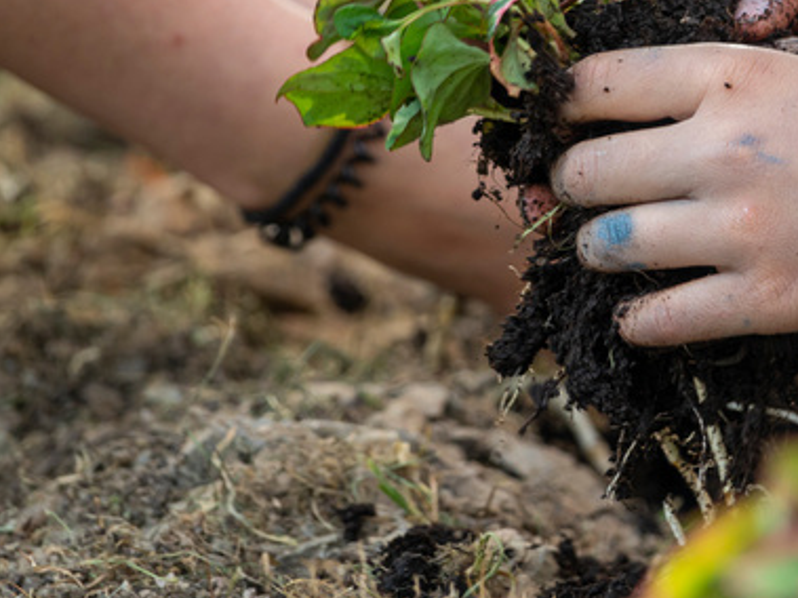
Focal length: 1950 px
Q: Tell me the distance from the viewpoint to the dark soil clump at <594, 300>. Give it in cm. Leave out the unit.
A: 49.9
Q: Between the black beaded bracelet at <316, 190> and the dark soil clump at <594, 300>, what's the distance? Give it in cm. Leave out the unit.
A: 19.0
